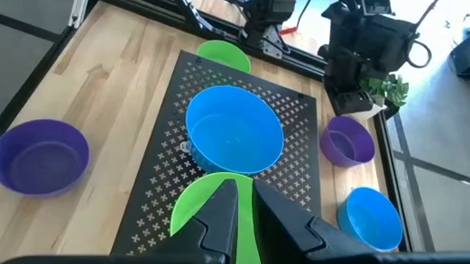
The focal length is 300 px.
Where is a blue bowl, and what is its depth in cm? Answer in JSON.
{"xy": [234, 123], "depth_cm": 37.4}
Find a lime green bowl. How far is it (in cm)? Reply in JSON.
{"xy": [217, 50], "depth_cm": 65.3}
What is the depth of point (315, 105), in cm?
47.0
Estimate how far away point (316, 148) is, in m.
0.423
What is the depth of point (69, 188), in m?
0.396
